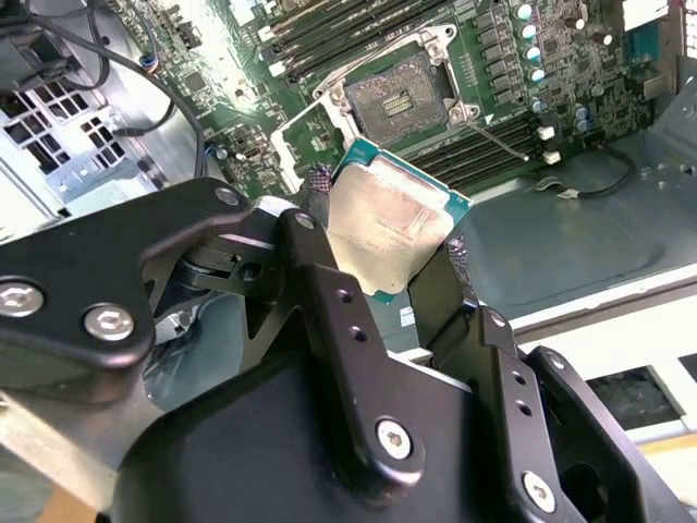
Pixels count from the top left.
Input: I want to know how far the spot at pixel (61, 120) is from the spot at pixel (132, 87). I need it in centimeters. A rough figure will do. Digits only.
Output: 5
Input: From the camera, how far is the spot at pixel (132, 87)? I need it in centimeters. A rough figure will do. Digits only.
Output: 31
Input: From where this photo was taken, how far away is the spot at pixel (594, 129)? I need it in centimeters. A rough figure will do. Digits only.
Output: 31
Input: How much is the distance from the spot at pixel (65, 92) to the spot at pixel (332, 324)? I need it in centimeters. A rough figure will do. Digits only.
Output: 32
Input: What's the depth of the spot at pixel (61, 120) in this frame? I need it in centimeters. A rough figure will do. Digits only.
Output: 29
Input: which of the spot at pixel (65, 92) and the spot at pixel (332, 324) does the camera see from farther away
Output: spot at pixel (65, 92)
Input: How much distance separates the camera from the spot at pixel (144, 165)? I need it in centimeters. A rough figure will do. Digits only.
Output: 34
